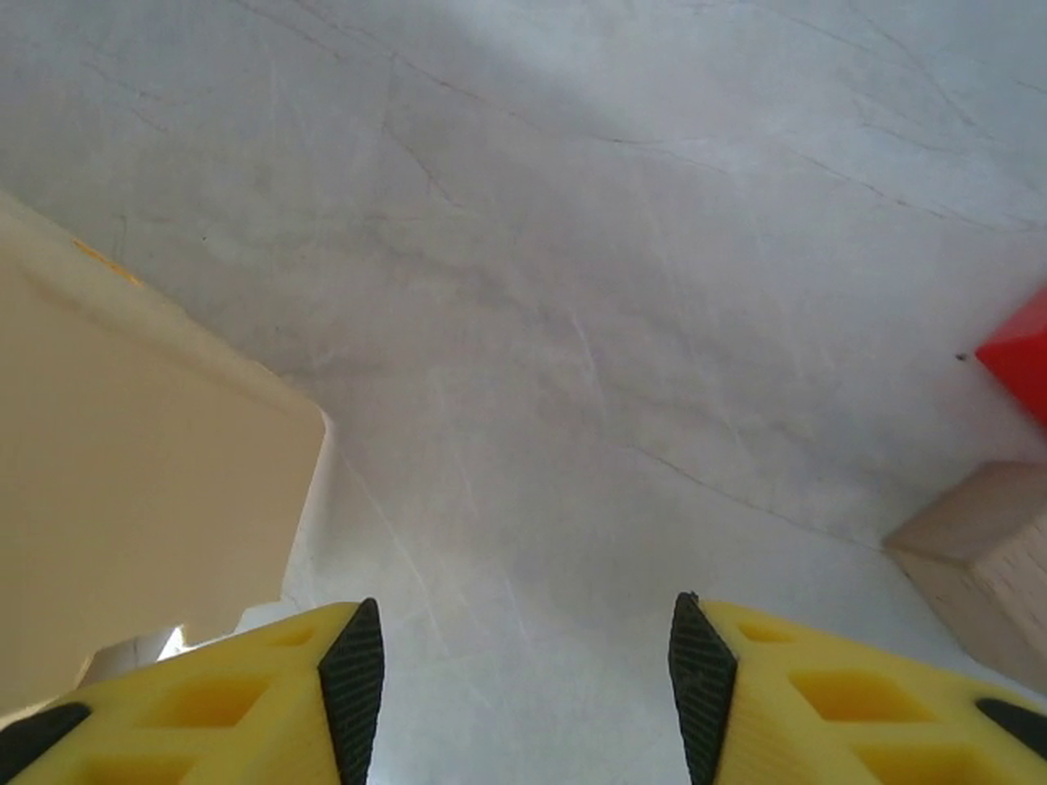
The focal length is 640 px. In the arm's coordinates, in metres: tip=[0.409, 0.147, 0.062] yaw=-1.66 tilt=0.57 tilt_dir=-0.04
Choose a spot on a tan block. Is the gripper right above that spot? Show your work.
Tan block: pixel (972, 551)
Where the gripper would land: (532, 578)
Offset right in the picture ≈ 0.078 m
Offset up in the picture ≈ 0.008 m
Picture right, in the arm's axes = (cos(yaw), sin(yaw)) = (cos(-1.66), sin(-1.66)) = (-0.089, -0.996)
Picture up, in the arm's axes = (-sin(yaw), cos(yaw)) = (0.996, -0.089)
Move = offset right * picture right + offset up * picture up = 0.078 * (-0.089, -0.996) + 0.008 * (0.996, -0.089) = (0.001, -0.078) m
New position = tip + move = (0.409, 0.147) + (0.001, -0.078) = (0.410, 0.069) m
Length of the move = sqrt(0.001^2 + (-0.078)^2) = 0.078 m
Lined up (within 0.02 m)? 0.078 >= 0.02, so no
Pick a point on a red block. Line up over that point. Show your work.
Red block: pixel (1016, 350)
Where the gripper would land: (532, 578)
Offset right in the picture ≈ 0.096 m
Offset up in the picture ≈ 0.045 m
Picture right, in the arm's axes = (cos(yaw), sin(yaw)) = (cos(-1.66), sin(-1.66)) = (-0.089, -0.996)
Picture up, in the arm's axes = (-sin(yaw), cos(yaw)) = (0.996, -0.089)
Move = offset right * picture right + offset up * picture up = 0.096 * (-0.089, -0.996) + 0.045 * (0.996, -0.089) = (0.036, -0.100) m
New position = tip + move = (0.409, 0.147) + (0.036, -0.100) = (0.445, 0.047) m
Length of the move = sqrt(0.036^2 + (-0.100)^2) = 0.106 m
Lined up before the move (within 0.02 m)? 0.106 >= 0.02, so no
